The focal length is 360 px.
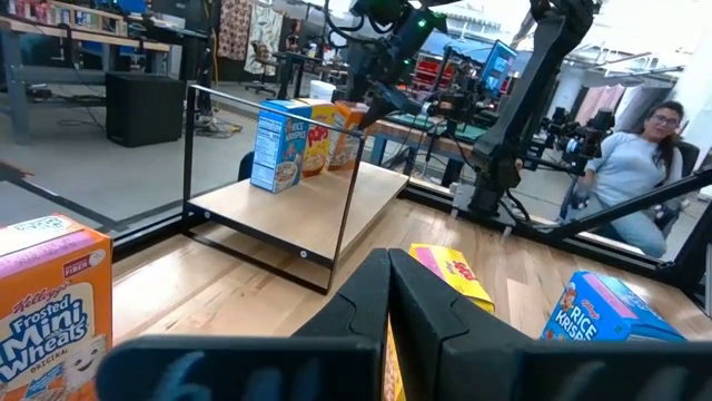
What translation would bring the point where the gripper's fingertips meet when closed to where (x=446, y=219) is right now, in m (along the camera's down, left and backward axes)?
(0.012, -0.161, -0.589)

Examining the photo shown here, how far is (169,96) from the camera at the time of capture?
3.194 metres

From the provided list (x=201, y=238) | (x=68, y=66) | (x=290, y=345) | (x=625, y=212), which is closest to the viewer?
(x=290, y=345)

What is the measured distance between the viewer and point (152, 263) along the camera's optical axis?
0.375 m

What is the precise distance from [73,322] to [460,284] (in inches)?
8.89

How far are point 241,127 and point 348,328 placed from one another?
4522mm

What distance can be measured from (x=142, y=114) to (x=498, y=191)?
126.36 inches

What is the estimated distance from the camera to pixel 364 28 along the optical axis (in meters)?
0.580

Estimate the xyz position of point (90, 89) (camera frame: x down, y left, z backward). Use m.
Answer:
(-1.167, 2.743, -3.652)

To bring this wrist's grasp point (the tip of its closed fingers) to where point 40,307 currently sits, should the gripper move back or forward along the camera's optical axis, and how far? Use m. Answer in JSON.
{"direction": "forward", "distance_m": 0.067}

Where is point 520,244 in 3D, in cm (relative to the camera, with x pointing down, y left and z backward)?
(7.5, -30.0, -66.7)

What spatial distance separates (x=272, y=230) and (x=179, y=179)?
2610 mm

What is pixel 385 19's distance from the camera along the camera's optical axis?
0.555 meters

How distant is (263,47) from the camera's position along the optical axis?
3714 mm

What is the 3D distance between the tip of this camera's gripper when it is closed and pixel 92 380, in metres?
0.231

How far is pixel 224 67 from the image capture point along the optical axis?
12.869 ft

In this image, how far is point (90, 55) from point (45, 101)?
59.5 cm

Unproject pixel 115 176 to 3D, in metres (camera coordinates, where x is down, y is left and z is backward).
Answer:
(-0.192, 1.719, -2.524)

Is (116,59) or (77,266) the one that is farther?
(116,59)

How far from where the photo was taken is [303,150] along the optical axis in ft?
1.794

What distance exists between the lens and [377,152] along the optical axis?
6.260ft

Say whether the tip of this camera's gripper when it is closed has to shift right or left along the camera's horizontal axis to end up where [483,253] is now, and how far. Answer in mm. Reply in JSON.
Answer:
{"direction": "right", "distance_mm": 195}

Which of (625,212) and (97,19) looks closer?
(625,212)

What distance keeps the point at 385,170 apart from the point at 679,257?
0.558m

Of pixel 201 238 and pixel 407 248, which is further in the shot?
pixel 407 248

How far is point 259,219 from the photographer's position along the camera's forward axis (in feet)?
1.396

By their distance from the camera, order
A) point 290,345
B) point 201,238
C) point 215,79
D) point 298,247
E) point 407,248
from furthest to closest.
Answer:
point 215,79, point 407,248, point 201,238, point 298,247, point 290,345
